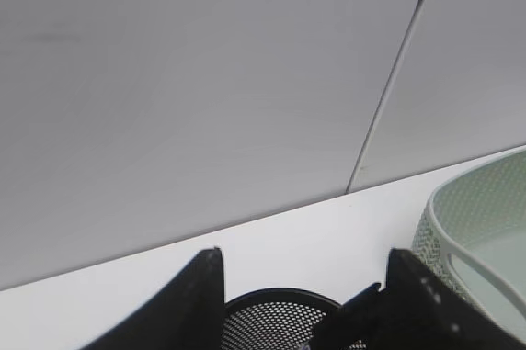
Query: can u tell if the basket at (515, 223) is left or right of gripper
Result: right
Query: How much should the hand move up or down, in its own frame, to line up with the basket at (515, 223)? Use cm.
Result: 11.8 down
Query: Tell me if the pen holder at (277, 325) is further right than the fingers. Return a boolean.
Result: false
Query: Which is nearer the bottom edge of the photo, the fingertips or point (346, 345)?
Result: point (346, 345)
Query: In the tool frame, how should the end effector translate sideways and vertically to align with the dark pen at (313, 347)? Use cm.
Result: 0.5 to the right / 6.3 down
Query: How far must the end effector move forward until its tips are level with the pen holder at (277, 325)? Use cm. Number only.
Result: 5.8
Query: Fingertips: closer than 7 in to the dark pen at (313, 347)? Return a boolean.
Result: true
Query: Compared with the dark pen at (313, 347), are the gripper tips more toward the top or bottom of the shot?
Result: top
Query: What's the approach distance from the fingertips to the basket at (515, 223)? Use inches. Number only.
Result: 10.0
